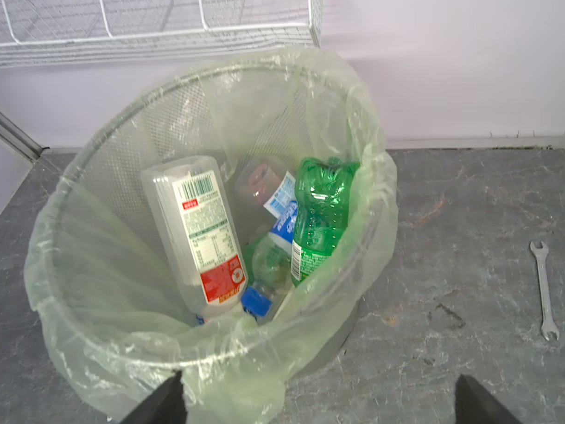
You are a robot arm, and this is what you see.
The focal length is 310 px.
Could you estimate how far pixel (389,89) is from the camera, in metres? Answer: 0.528 metres
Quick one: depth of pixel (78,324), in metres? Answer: 0.204 metres
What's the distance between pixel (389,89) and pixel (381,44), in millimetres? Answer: 77 millimetres
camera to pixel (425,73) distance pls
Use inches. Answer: 19.5 inches
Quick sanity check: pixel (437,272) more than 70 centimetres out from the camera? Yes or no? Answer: No
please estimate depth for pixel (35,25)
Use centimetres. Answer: 52.7 centimetres
